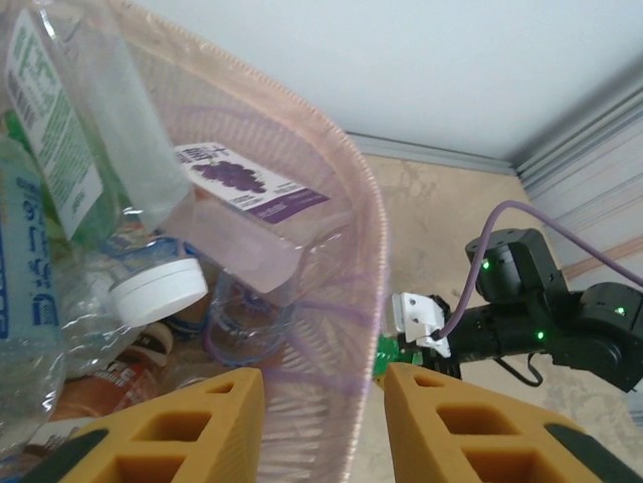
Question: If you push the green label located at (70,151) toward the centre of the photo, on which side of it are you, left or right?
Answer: left

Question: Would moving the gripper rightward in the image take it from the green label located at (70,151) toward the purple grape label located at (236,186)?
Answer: yes

